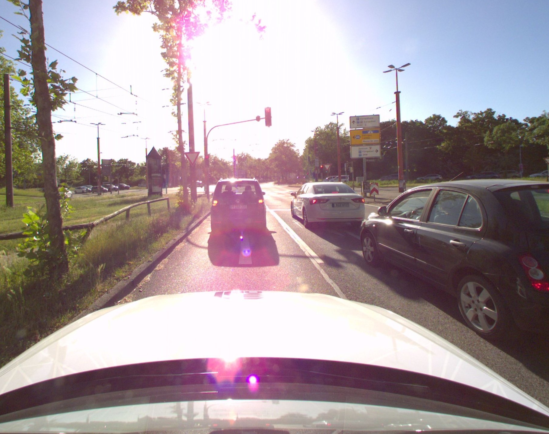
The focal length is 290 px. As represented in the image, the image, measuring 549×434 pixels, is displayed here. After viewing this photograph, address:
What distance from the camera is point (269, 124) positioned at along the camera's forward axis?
674 inches

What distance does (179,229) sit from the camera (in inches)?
323

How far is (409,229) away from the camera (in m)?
4.36

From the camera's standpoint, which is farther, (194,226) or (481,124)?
(481,124)

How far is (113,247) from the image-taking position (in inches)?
210

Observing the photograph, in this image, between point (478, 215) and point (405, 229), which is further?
point (405, 229)

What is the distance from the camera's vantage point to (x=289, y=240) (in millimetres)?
7575

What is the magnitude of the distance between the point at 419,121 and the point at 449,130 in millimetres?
6367

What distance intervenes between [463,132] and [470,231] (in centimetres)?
7592

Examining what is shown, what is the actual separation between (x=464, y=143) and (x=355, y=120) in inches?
2164

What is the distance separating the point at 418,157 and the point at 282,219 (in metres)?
62.2

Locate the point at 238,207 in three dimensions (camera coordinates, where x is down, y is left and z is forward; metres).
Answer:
(-0.29, 1.11, 8.69)

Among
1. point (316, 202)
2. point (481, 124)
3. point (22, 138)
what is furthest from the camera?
point (481, 124)

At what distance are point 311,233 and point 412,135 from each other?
64.7m

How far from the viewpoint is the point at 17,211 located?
43.8 ft

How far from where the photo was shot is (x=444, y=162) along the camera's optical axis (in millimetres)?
67537

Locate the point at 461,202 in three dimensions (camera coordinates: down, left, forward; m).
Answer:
(-0.20, -2.26, 3.99)

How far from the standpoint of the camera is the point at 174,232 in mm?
7650

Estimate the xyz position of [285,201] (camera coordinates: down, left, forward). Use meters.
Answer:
(-1.14, -0.68, 21.48)

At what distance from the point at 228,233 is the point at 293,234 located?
6.12ft

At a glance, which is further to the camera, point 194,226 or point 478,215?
point 194,226

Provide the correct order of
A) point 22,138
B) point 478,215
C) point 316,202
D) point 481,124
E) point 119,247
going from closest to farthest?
point 478,215 < point 119,247 < point 316,202 < point 22,138 < point 481,124

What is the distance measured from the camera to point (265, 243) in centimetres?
728
